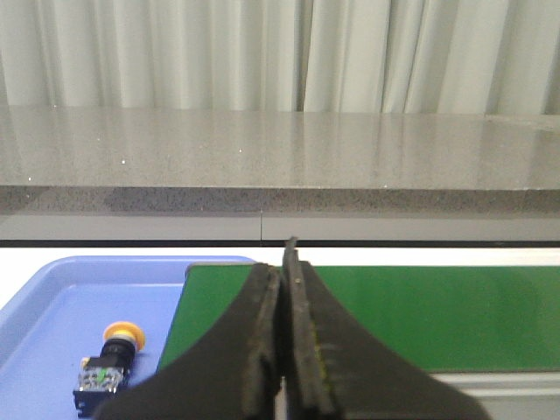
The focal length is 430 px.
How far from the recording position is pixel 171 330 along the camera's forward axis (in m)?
0.359

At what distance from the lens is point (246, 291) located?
101mm

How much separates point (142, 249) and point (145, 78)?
2.304 ft

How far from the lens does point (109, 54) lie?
1.146m

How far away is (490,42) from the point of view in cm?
115.0

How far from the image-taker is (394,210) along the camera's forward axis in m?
0.619

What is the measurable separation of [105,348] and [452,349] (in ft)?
0.970

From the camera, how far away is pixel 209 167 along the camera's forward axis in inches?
26.96

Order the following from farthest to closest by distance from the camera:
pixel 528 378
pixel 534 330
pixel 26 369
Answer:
pixel 26 369 → pixel 534 330 → pixel 528 378

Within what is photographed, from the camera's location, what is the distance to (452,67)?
3.928 ft

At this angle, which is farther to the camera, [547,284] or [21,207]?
[21,207]

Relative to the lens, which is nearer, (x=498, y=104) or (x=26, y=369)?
(x=26, y=369)

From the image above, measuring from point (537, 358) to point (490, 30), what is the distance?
1.042 m

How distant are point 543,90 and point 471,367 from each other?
1.167m

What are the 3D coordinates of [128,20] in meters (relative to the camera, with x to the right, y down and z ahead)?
(-0.391, -0.435, 1.107)

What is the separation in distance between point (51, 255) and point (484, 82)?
3.714 feet

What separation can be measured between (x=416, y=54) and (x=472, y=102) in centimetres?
22.0

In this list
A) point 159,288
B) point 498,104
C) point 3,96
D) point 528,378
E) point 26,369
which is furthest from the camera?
point 498,104

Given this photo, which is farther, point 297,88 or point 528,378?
point 297,88

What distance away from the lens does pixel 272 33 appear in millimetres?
1140

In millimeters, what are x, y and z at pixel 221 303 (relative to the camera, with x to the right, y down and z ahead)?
(-53, 102, 389)

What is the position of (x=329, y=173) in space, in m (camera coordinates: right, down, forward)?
(0.076, -0.026, 0.669)

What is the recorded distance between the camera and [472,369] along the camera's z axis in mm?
315
